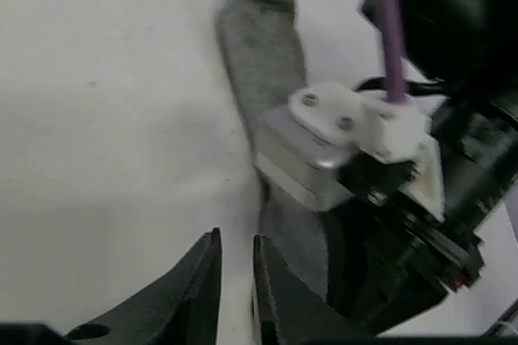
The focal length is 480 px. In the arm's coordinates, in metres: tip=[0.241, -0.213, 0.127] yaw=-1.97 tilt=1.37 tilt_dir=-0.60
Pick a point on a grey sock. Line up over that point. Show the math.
Grey sock: at (260, 45)
Where the gripper would land: (74, 291)
Error right in the picture ≈ 0.106 m
Error up in the picture ≈ 0.199 m
Picture right, in the arm's axes = (cos(yaw), sin(yaw)) = (cos(-1.97), sin(-1.97)) = (-0.389, -0.921)
Picture up, in the arm's axes = (-sin(yaw), cos(yaw)) = (0.921, -0.389)
Move = error right × picture right + error up × picture up = 0.106 × (-0.389, -0.921) + 0.199 × (0.921, -0.389) = (0.142, -0.175) m
Goal = tip + move = (0.241, -0.213) + (0.142, -0.175) = (0.383, -0.388) m
Length of the move = √(0.142² + (-0.175)²) = 0.225 m
Lined up already (within 0.02 m)? 0.225 ≥ 0.02, so no
